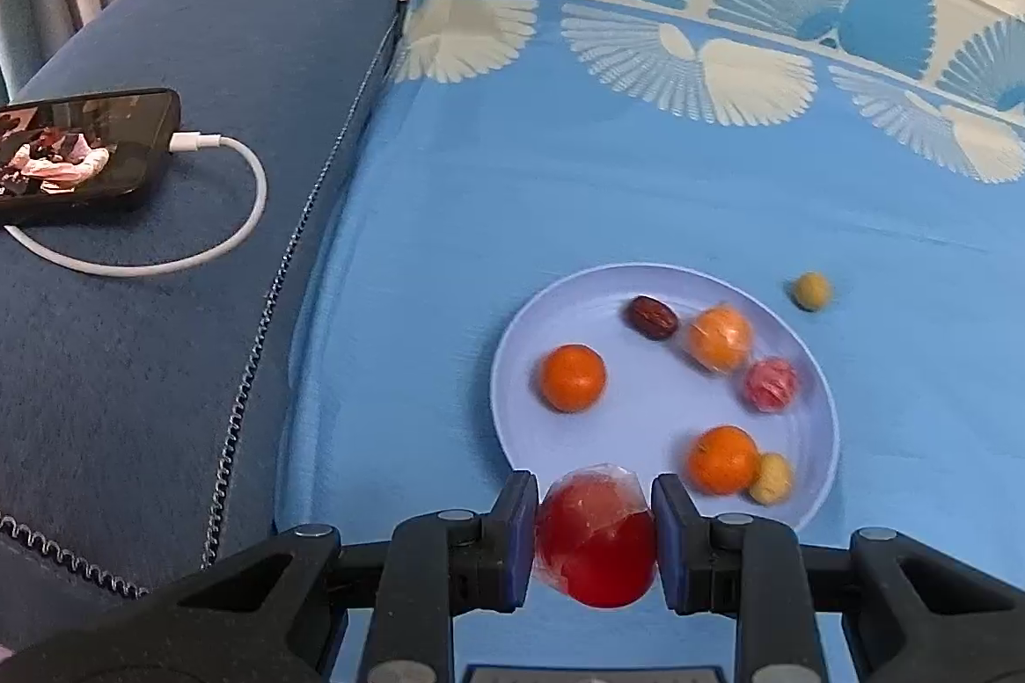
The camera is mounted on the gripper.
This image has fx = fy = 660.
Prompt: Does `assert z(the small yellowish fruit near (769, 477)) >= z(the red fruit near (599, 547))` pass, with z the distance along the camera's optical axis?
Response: Yes

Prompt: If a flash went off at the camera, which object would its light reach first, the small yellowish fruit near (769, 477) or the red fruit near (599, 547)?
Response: The red fruit

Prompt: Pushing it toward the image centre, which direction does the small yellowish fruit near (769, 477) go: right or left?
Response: Left

